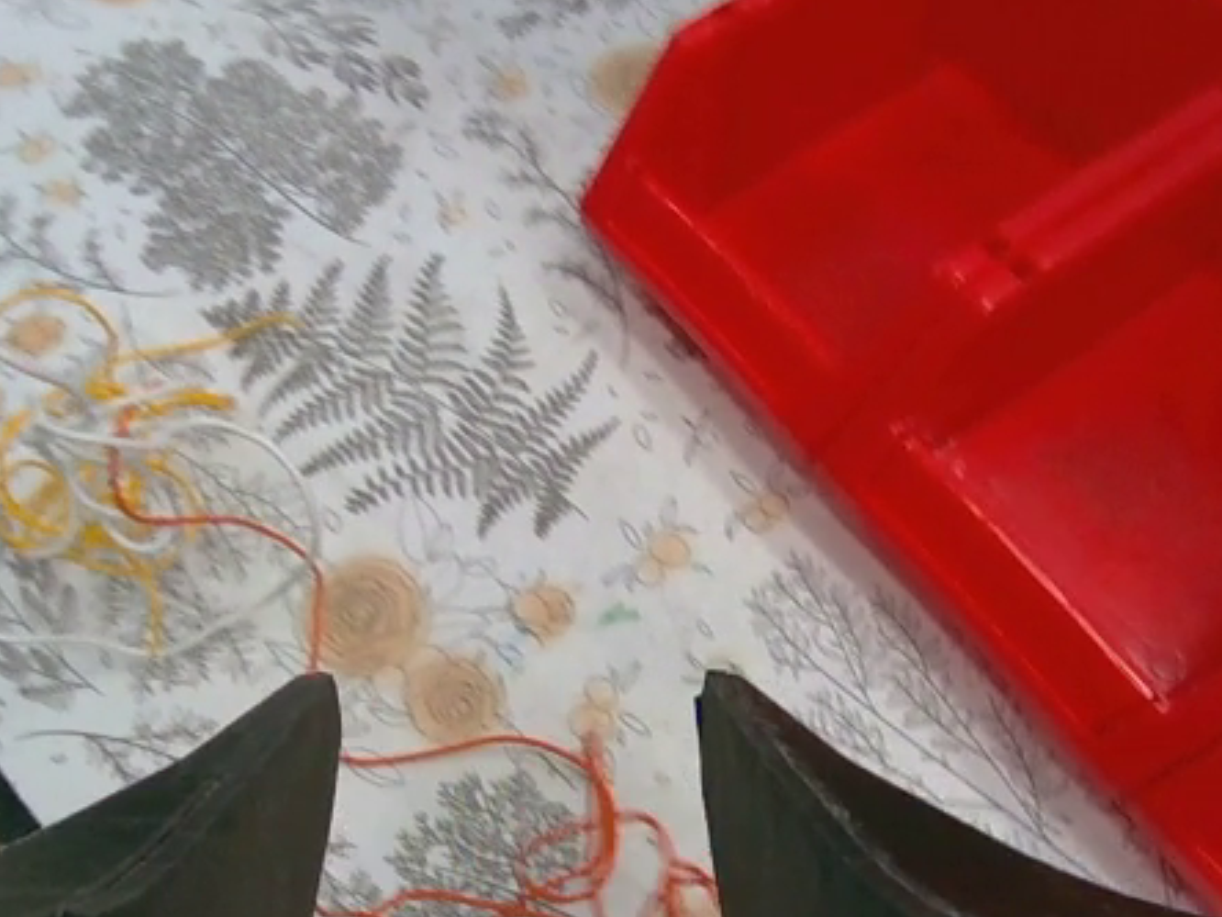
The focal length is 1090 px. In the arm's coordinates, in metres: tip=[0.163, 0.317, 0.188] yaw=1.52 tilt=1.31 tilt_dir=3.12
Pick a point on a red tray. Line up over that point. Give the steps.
Red tray: at (1016, 273)
Going straight down, the gripper lands at: (588, 887)
Error right in the picture ≈ 0.119 m
Error up in the picture ≈ 0.141 m
Picture right, in the arm's axes = (cos(yaw), sin(yaw)) = (cos(1.52), sin(1.52)) = (0.051, 0.999)
Picture up, in the arm's axes = (-sin(yaw), cos(yaw)) = (-0.999, 0.051)
Move = error right × picture right + error up × picture up = 0.119 × (0.051, 0.999) + 0.141 × (-0.999, 0.051) = (-0.135, 0.126) m
New position = tip + move = (0.163, 0.317) + (-0.135, 0.126) = (0.028, 0.443) m
Length of the move = √((-0.135)² + 0.126²) = 0.185 m
Lined up before the move (within 0.02 m)? 0.185 ≥ 0.02, so no
